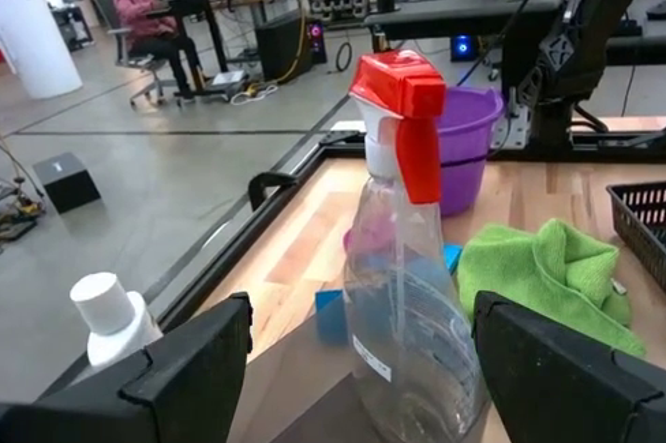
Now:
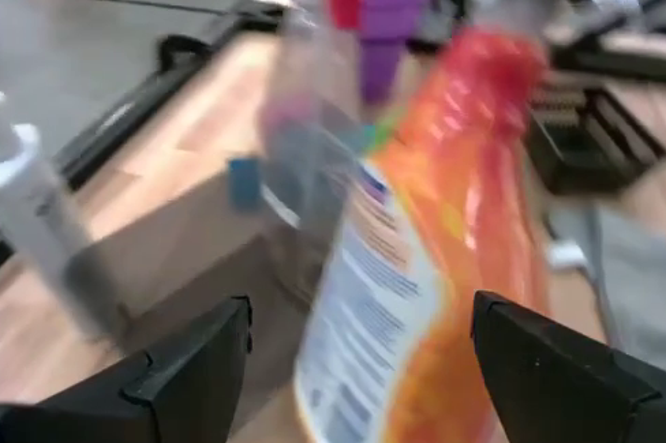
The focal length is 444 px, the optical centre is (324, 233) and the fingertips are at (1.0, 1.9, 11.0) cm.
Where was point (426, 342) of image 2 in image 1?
out of view
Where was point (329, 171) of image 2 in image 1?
[417, 311]
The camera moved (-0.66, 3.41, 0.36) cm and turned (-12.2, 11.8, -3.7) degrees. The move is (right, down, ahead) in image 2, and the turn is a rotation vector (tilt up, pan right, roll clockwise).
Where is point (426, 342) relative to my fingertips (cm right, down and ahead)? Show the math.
In image 1: out of view, so can't triangulate
Depth by eye ≈ 14.3 cm
Right of the camera = (x - centre x) · depth / focal length = (426 - 324) · 14.3 / 444 = 3.3 cm
Down from the camera = (y - centre y) · depth / focal length = (342 - 233) · 14.3 / 444 = 3.5 cm
Offset = (right, down, depth) - fingertips = (3.3, 3.5, 14.3) - (1.0, 1.9, 11.0) = (2.3, 1.6, 3.3) cm
Between the fingers? no
